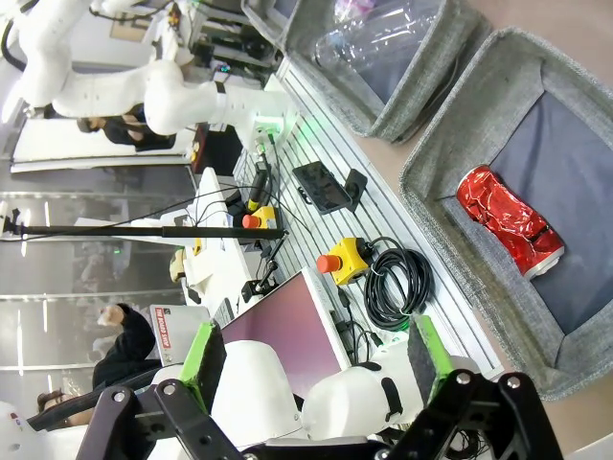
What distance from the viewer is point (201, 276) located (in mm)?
1186

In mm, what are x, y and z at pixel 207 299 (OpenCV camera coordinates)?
(-358, 224, 1203)

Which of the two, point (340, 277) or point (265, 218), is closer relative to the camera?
point (340, 277)

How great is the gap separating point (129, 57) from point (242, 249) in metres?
3.462

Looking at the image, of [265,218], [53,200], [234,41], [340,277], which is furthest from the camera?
[53,200]

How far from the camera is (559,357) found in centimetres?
27.2

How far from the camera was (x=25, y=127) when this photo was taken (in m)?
2.777

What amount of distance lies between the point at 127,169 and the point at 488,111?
12.668 feet

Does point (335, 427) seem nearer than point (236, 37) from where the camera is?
Yes

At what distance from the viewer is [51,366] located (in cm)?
205.2

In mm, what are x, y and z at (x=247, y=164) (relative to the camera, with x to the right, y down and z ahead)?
(-201, -246, 1150)

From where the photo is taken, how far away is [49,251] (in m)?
2.505

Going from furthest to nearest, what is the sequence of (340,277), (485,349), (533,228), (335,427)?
(340,277), (485,349), (335,427), (533,228)

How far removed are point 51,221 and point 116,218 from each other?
0.681 m

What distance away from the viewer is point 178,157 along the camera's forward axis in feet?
12.105

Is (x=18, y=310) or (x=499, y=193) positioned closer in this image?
(x=499, y=193)

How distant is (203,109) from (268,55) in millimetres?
1645

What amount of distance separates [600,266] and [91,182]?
12.686 feet

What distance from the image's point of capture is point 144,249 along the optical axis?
10.193 ft

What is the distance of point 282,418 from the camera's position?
37.7 cm

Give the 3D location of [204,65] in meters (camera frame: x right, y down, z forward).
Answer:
(-0.675, -1.127, 2.037)

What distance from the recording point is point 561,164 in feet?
0.922

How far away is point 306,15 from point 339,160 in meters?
0.357
